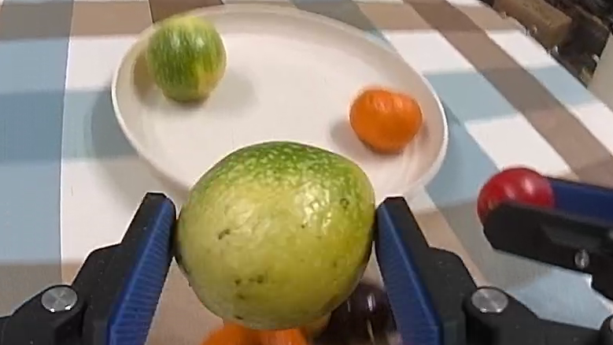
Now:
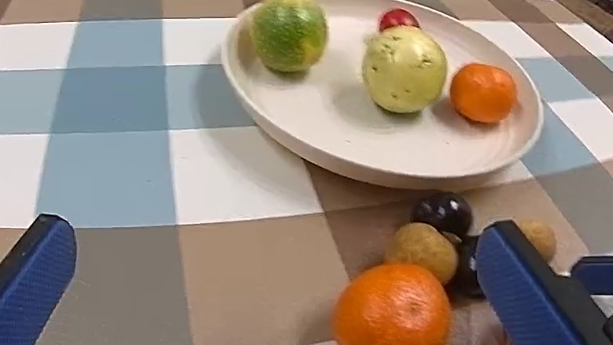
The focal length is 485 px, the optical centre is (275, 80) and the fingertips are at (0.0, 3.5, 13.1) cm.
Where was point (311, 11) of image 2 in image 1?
[205, 35]
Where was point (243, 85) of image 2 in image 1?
[130, 117]
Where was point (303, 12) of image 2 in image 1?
[196, 37]
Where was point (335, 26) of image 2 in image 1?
[237, 46]
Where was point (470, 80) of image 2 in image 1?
[369, 106]
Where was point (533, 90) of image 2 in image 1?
[440, 115]
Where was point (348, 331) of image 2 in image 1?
out of view
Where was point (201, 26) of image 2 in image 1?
[106, 46]
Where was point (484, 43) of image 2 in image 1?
[395, 62]
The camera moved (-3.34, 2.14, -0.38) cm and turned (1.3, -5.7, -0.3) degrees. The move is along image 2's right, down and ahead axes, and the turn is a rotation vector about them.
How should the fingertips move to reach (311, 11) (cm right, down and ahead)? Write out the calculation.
Same point in image 1: (205, 35)
Lens distortion: small
Without the rotation = (205, 35) rotated by (-1.3, 5.7, 0.3) degrees = (254, 46)
Shift in x = 254 - 311 = -57 px
Pixels from centre = 254 - 275 = -21 px
Depth = (focal length * move right - pixels from centre * move ahead) / shift = (485 * (-3.34) - (-21) * (-0.38)) / (-57) = (-1619.9 - 7.98) / (-57) = -1627.88 / (-57) = 28.6 cm
Right of the camera = (x - centre x) * depth / focal length = (311 - 275) * 28.6 / 485 = 2.1 cm
Down from the camera = (y - centre y) * depth / focal length = (11 - 80) * 28.6 / 485 = -4.1 cm
Offset = (right, down, depth) - fingertips = (2.1, -4.1, 28.6) - (0.0, 3.5, 13.1) = (2.1, -7.6, 15.5) cm
Between the fingers? no
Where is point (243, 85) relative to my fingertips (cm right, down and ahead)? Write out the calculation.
Same point in image 1: (130, 117)
Lens distortion: small
Without the rotation = (130, 117) rotated by (-1.3, 5.7, 0.3) degrees = (181, 126)
Shift in x = 181 - 243 = -62 px
Pixels from centre = 181 - 275 = -94 px
Depth = (focal length * move right - pixels from centre * move ahead) / shift = (485 * (-3.34) - (-94) * (-0.38)) / (-62) = (-1619.9 - 35.72) / (-62) = -1655.62 / (-62) = 26.7 cm
Right of the camera = (x - centre x) * depth / focal length = (243 - 275) * 26.7 / 485 = -1.8 cm
Down from the camera = (y - centre y) * depth / focal length = (85 - 80) * 26.7 / 485 = 0.3 cm
Offset = (right, down, depth) - fingertips = (-1.8, 0.3, 26.7) - (0.0, 3.5, 13.1) = (-1.8, -3.2, 13.6) cm
Between the fingers? no
